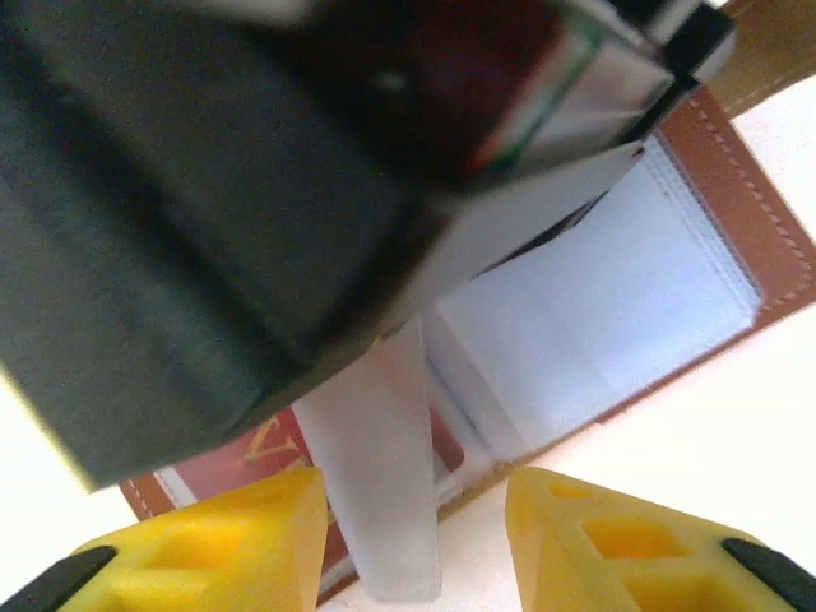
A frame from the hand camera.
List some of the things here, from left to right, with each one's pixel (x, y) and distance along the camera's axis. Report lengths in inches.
white plastic stick: [366, 427], 4.0 in
brown leather wallet: [764, 235], 4.3 in

